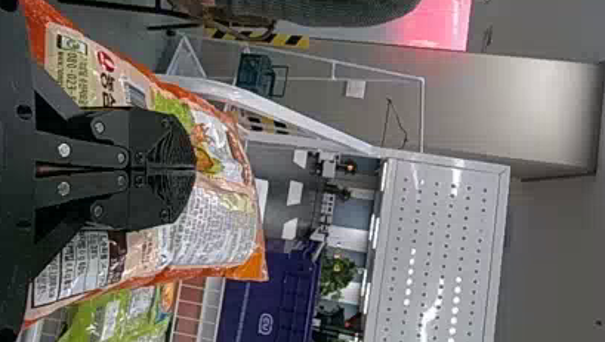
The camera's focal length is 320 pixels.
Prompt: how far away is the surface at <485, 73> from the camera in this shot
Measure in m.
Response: ~2.078m

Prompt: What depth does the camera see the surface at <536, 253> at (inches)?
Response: ~93.8in

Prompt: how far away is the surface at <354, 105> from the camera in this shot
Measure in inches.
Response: ~85.8in

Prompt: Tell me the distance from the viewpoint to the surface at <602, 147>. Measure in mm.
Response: ~1917mm

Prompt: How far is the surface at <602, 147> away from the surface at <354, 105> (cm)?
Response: ~152.1cm

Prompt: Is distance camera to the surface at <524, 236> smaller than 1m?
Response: nope

